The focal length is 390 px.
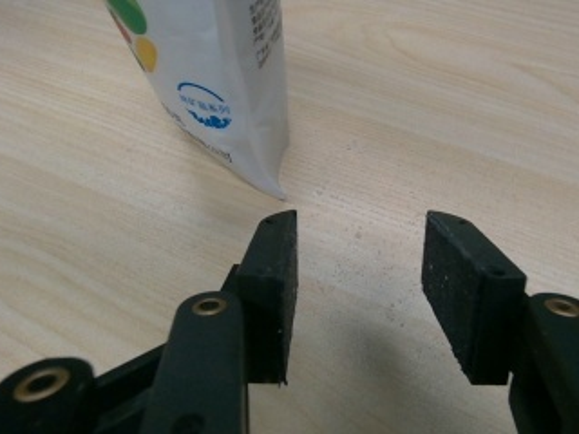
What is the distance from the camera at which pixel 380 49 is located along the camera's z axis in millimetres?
203

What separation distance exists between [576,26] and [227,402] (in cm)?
26.8

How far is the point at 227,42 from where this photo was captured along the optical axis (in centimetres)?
10.1

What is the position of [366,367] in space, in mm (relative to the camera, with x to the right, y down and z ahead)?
(24, 46, 118)

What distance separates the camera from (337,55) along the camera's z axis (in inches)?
7.93

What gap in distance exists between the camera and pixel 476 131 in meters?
0.168

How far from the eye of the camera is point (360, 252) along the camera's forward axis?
0.459ft

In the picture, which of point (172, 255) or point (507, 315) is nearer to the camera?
point (507, 315)

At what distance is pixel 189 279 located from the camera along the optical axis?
0.455 feet

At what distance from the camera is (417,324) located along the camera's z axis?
124 millimetres

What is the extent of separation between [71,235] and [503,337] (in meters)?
0.145

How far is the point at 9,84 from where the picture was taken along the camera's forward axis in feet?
0.658

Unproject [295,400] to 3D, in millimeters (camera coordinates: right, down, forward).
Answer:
(2, 54, 115)

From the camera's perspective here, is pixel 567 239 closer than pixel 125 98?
Yes

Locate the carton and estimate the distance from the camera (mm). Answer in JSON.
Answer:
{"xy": [218, 82], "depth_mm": 112}

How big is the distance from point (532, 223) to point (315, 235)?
0.272 ft

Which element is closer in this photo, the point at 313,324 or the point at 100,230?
the point at 313,324

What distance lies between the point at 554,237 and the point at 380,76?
10.8cm
